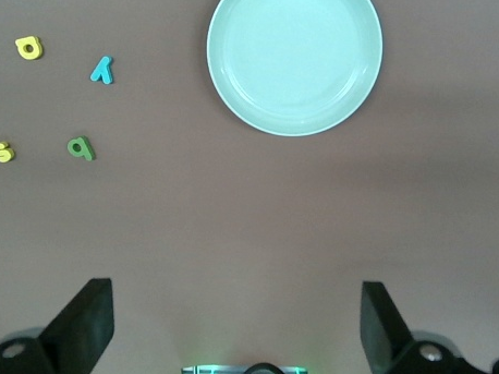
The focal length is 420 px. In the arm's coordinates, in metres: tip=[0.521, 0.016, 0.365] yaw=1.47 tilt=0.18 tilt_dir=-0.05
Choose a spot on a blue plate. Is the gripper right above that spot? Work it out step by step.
Blue plate: pixel (295, 32)
Going straight down, the gripper lands at: (253, 97)
Error right in the image: about 0.052 m
Error up in the image: about 0.077 m
Image right, in the arm's axes = (cos(yaw), sin(yaw)) = (cos(1.47), sin(1.47)) = (0.101, 0.995)
Image up, in the arm's axes = (-sin(yaw), cos(yaw)) = (-0.995, 0.101)
Move = error right * image right + error up * image up = 0.052 * (0.101, 0.995) + 0.077 * (-0.995, 0.101) = (-0.071, 0.060) m
New position = tip + move = (0.521, 0.016) + (-0.071, 0.060) = (0.450, 0.076) m
Distance to move = sqrt((-0.071)^2 + 0.060^2) = 0.093 m
Lined up (within 0.02 m)? 0.093 >= 0.02, so no
